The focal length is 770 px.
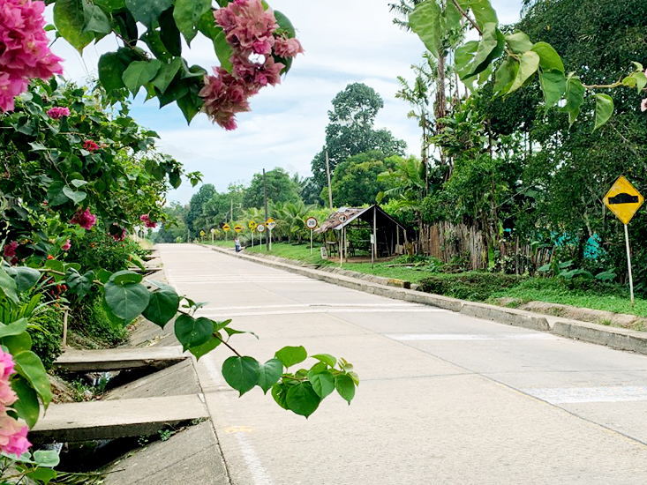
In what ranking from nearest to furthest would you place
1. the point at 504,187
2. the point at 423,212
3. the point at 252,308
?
the point at 252,308 → the point at 504,187 → the point at 423,212

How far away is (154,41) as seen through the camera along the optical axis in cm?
170

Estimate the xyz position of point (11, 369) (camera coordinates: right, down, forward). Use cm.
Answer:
(-52, 21, 132)

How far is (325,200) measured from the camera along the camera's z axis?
76.4 metres

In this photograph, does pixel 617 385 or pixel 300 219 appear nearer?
pixel 617 385

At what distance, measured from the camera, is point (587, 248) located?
1679cm

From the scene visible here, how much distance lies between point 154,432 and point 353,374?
3992mm

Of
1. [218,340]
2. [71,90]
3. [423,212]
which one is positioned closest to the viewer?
[218,340]

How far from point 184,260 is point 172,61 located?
4460cm

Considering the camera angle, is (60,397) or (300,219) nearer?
(60,397)

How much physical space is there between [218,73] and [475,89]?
28.1 inches

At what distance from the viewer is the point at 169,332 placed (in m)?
12.6

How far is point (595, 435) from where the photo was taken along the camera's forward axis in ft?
17.6

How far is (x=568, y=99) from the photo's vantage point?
5.68ft

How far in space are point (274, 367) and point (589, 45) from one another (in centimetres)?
1307

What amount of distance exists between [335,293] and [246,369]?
746 inches

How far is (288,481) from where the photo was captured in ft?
15.0

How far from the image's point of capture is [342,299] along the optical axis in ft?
60.9

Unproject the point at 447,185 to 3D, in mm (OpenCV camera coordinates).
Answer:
(3788, -1743, 23249)

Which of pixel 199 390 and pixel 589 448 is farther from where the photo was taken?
pixel 199 390

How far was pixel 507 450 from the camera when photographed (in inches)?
198

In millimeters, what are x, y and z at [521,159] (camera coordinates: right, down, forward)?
(5646, -2383, 21525)

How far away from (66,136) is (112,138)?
0.89m
